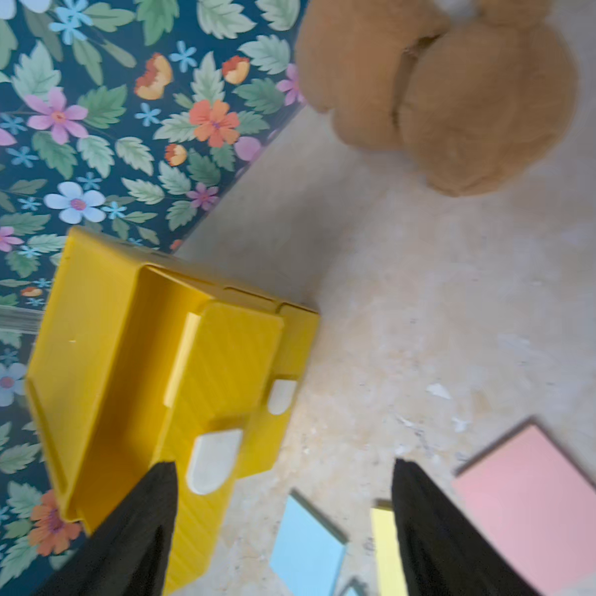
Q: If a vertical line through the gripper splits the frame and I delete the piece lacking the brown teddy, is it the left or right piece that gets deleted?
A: left
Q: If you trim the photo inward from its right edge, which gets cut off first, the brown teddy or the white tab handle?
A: the brown teddy
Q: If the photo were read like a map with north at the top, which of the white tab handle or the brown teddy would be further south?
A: the white tab handle
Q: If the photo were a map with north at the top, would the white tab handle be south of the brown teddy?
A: yes
